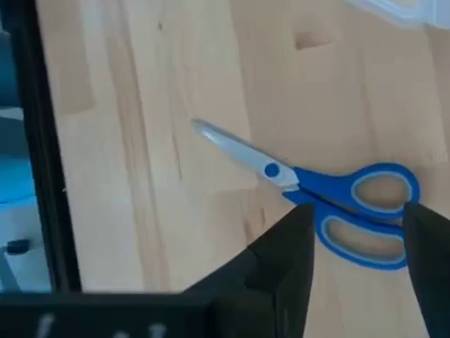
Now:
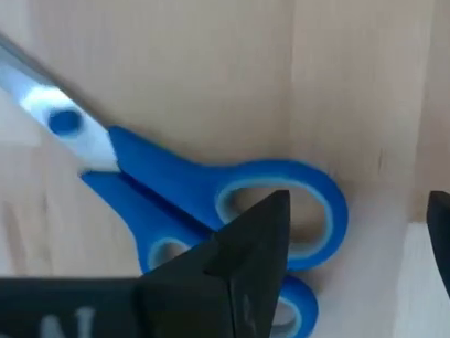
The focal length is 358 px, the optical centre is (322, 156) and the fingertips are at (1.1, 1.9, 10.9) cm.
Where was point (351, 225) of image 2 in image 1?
[422, 190]
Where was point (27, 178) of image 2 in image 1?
[253, 203]
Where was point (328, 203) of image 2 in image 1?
[406, 179]
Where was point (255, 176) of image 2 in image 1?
[367, 174]
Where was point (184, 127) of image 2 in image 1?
[328, 159]
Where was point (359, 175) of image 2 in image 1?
[419, 162]
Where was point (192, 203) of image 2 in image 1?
[339, 196]
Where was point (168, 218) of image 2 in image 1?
[327, 206]
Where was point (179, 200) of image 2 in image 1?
[332, 195]
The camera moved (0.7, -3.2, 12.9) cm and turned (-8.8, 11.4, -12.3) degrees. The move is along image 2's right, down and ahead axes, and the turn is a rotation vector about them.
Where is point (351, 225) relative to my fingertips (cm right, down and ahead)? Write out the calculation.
Match in image 1: (422, 190)
Lens distortion: small
With the camera's turn undone = (422, 190) rotated by (8.8, -11.4, 12.3) degrees = (345, 147)
Disparity in y = 147 - 225 = -78 px
Pixels from centre = 147 - 156 = -9 px
Depth = (focal length × move down - pixels from centre × move ahead) / disparity = (358 × (-3.2) - (-9) × 12.9) / (-78) = (-1145.6 - (-116.1)) / (-78) = -1029.5 / (-78) = 13.2 cm
Right of the camera = (x - centre x) × depth / focal length = (351 - 322) × 13.2 / 358 = 1.1 cm
Down from the camera = (y - centre y) × depth / focal length = (225 - 156) × 13.2 / 358 = 2.5 cm
From the fingertips = (right, down, depth) - fingertips = (1.1, 2.5, 13.2) - (1.1, 1.9, 10.9) = (0.0, 0.6, 2.3) cm
Between the fingers? no
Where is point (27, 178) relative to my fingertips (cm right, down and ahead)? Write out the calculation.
Match in image 1: (253, 203)
Lens distortion: small
With the camera's turn undone = (253, 203) rotated by (8.8, -11.4, 12.3) degrees = (173, 125)
Disparity in x = 173 - 27 = 146 px
Pixels from centre = 173 - 322 = -149 px
Depth = (focal length × move right - pixels from centre × move ahead) / disparity = (358 × 0.7 - (-149) × 12.9) / 146 = (250.6 - (-1922.1)) / 146 = 2172.7 / 146 = 14.9 cm
Right of the camera ≈ -12.5 cm
Down from the camera ≈ 0.9 cm
From the fingertips = (right, down, depth) - fingertips = (-12.5, 0.9, 14.9) - (1.1, 1.9, 10.9) = (-13.6, -1.0, 4.0) cm
Between the fingers? no
